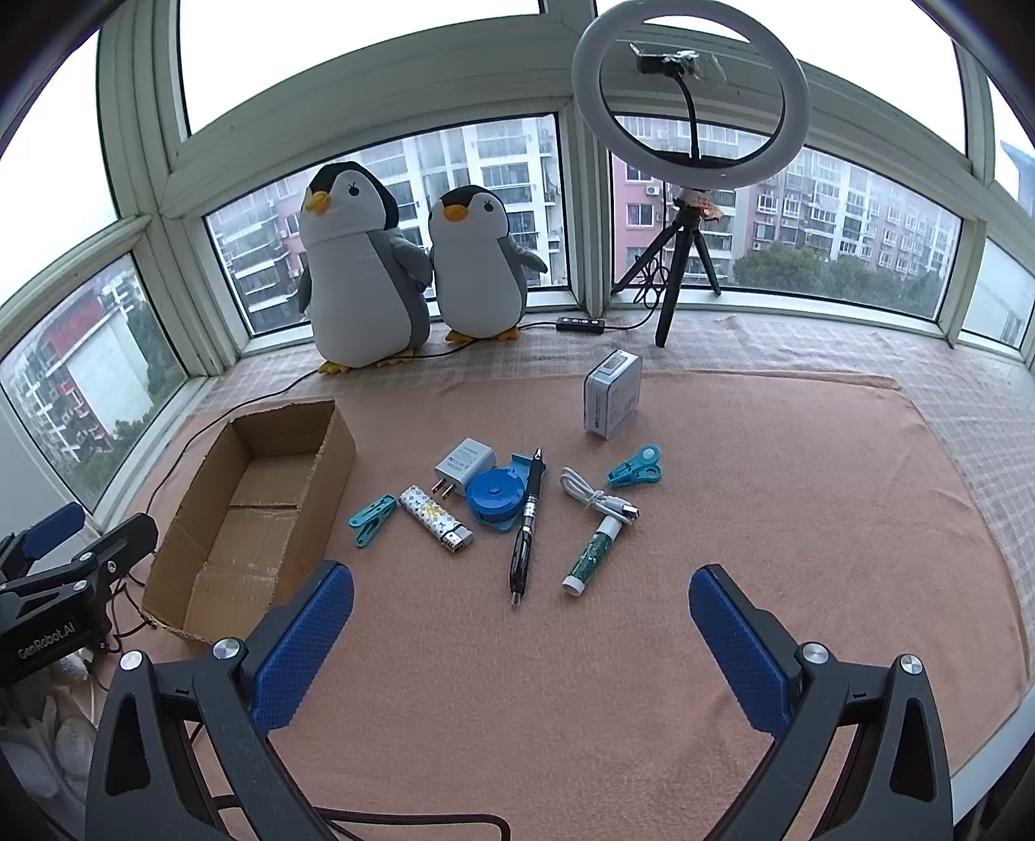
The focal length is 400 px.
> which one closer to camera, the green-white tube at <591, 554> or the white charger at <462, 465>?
The closer one is the green-white tube.
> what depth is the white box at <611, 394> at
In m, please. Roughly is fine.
Depth: 0.35 metres.
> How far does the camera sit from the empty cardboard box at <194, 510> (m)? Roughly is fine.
Roughly 0.32 metres.
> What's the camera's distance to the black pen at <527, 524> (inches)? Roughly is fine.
The depth is 12 inches.
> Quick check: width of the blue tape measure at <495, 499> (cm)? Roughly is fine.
I'd put it at 5 centimetres.
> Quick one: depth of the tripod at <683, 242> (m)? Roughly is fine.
0.44 metres.
